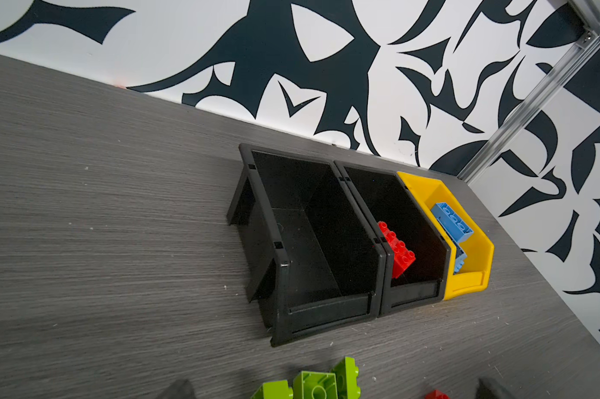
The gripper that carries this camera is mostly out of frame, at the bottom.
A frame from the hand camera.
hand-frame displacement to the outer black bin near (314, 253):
0.02 m left, 0.10 m down, 0.25 m forward.
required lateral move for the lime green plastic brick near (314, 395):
Left.
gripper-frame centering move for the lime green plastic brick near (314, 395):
0.01 m left, 0.13 m down.
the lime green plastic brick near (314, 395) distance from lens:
0.24 m.
